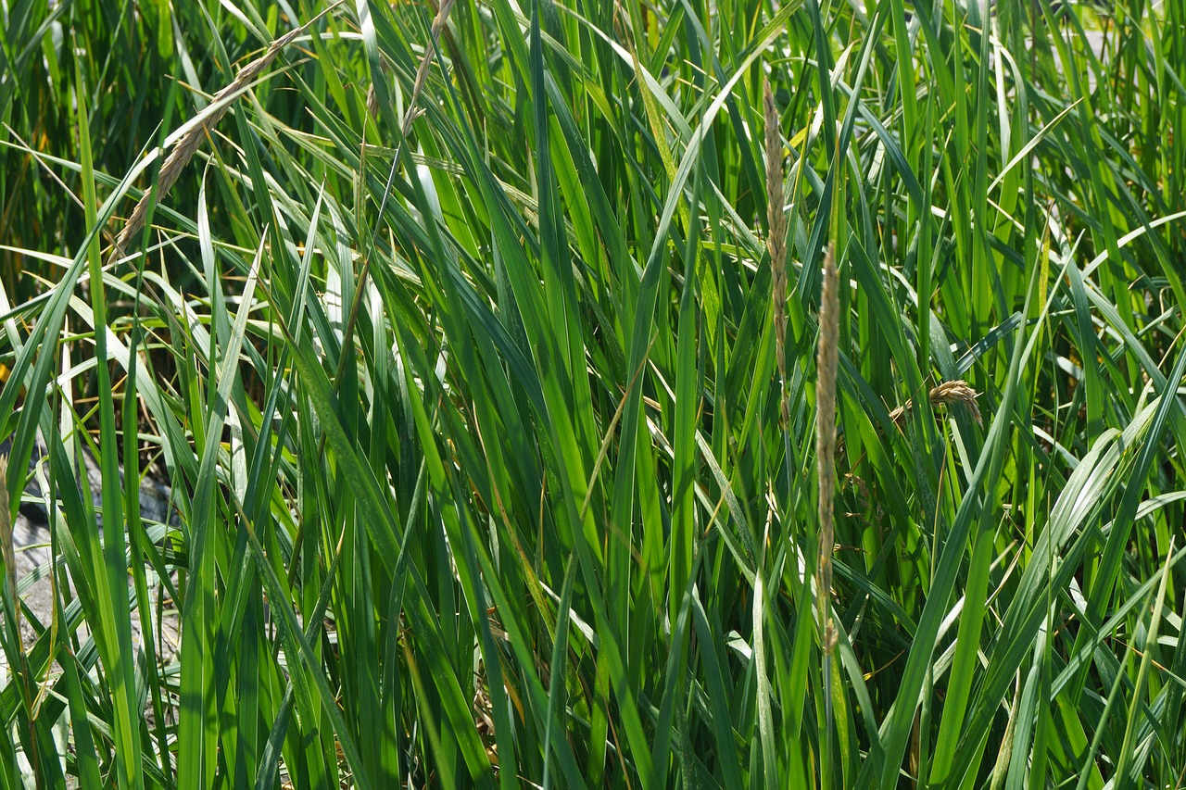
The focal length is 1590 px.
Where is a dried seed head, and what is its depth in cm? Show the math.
Pixel: (945, 398)
Edge pixels: (889, 413), (978, 393)
Apparent span = √((978 − 889)² + (413 − 393)²) = 91 px
Physical span ≈ 6.3 cm
Depth = focal length × physical span / apparent span = 1590 × 6.3 / 91 = 110.1 cm
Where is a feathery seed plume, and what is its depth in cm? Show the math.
Pixel: (777, 239)
Edge pixels: (765, 80), (784, 426)
Apparent span = √((784 − 765)² + (426 − 80)²) = 347 px
Physical span ≈ 17.5 cm
Depth = focal length × physical span / apparent span = 1590 × 17.5 / 347 = 80.2 cm
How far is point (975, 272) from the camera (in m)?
1.463
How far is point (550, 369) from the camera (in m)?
1.069
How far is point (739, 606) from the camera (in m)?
1.301
